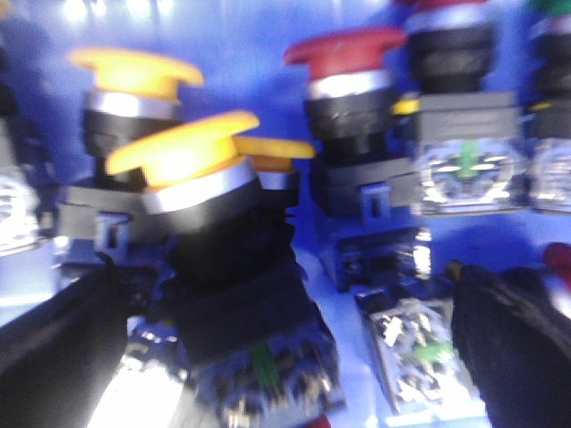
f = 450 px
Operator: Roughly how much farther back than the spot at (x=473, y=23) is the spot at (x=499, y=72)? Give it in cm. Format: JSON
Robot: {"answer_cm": 2.8}
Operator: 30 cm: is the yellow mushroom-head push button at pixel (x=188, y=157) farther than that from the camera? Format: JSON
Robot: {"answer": false}
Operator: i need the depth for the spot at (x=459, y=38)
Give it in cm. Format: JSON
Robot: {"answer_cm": 13.7}
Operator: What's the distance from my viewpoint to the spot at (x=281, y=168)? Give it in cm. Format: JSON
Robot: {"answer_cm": 13.5}
